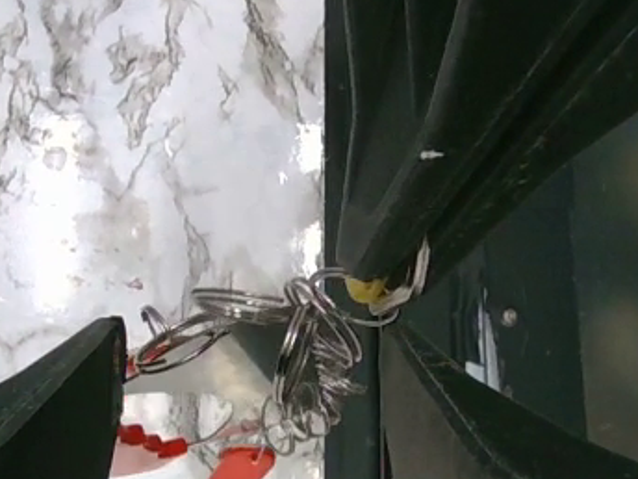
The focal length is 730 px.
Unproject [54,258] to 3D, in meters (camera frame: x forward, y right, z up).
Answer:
(0.397, -0.147, -0.011)

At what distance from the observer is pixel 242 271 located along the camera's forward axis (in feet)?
1.372

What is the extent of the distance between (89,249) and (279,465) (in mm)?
160

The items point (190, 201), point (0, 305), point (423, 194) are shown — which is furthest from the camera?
point (190, 201)

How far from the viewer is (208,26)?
0.444m

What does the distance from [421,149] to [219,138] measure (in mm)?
343

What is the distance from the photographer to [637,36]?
84mm

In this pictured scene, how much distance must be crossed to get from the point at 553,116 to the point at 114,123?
0.361m

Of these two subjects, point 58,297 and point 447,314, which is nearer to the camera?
point 58,297

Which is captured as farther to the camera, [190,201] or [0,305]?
[190,201]

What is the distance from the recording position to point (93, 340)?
128 millimetres

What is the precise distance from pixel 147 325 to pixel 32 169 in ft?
0.364

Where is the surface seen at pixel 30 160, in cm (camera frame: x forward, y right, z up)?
(40.4, -16.4, 4.5)

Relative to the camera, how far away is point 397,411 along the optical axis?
0.131 metres

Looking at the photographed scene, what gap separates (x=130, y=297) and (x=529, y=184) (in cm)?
32.7

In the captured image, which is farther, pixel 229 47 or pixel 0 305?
pixel 229 47

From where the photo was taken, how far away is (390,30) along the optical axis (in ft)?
0.396

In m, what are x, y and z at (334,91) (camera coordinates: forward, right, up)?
(0.454, 0.009, 0.092)

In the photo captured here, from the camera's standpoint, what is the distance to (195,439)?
392 millimetres

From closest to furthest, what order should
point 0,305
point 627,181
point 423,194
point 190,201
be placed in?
point 423,194 < point 0,305 < point 190,201 < point 627,181

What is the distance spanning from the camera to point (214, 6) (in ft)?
1.468

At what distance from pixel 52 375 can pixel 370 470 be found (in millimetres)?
333

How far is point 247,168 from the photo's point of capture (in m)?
0.432
